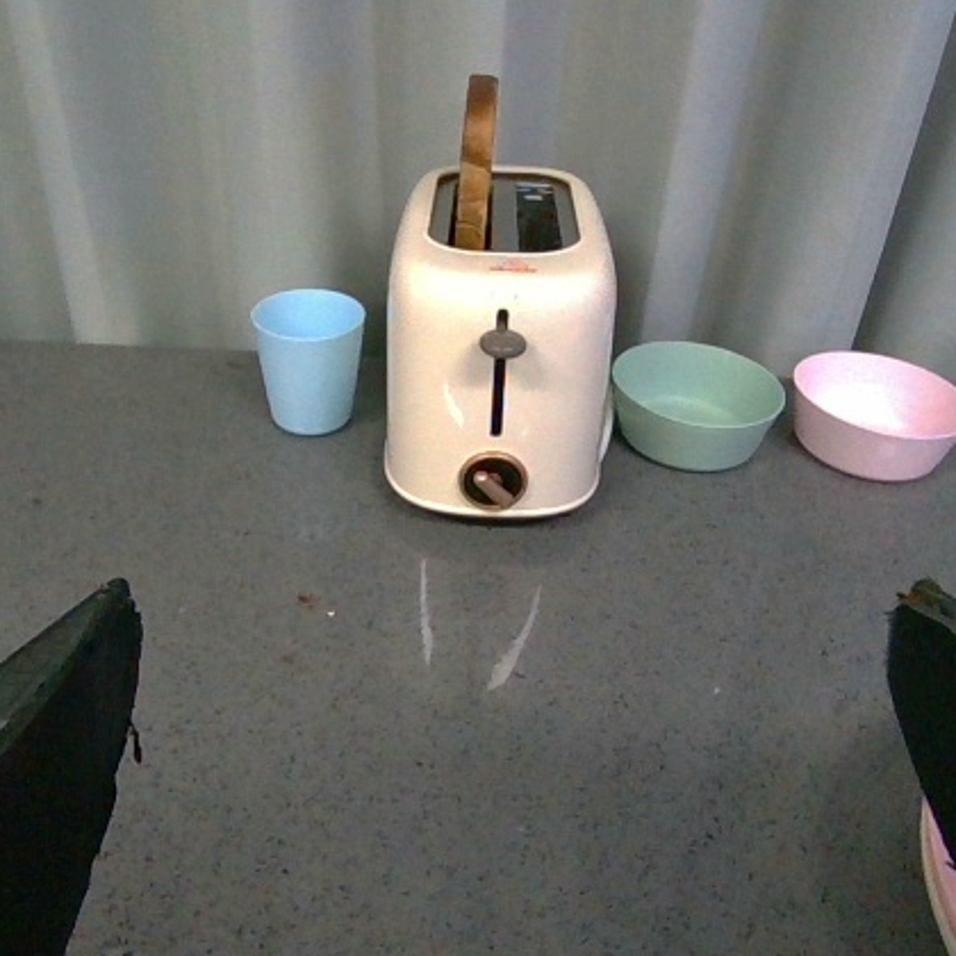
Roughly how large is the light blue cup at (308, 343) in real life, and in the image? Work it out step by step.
Real span ≈ 10.6 cm
Edge pixels: (308, 290), (308, 433)
Span in the image = 433 − 290 = 143 px
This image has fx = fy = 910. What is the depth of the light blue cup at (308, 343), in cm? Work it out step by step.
Depth = focal length × real span / span in the image = 910 × 10.6 / 143 = 67.5 cm
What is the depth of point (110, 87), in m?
0.65
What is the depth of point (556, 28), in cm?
63.0
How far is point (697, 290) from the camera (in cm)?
70.5
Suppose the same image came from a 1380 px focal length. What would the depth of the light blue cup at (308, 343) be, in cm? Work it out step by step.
Depth = focal length × real span / span in the image = 1380 × 10.6 / 143 = 102.3 cm
